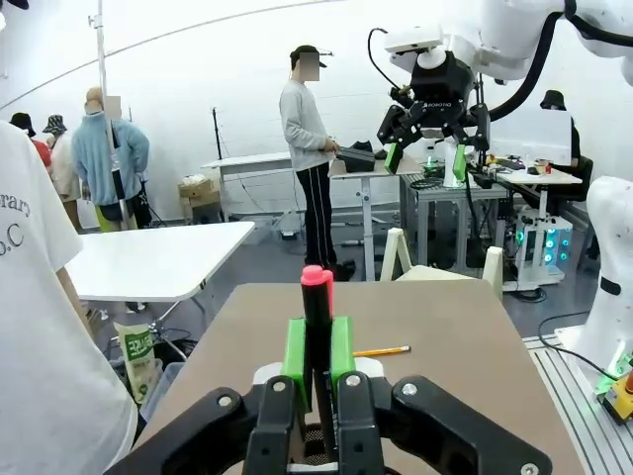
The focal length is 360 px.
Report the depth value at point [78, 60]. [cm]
approximately 369.8 centimetres
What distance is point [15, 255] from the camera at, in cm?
approximately 35.6 centimetres
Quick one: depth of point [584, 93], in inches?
approximately 105.6 inches
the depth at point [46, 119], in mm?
approximately 4048 millimetres
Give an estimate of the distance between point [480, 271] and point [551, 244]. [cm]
approximately 65.9 centimetres
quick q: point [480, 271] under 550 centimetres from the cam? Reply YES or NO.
YES
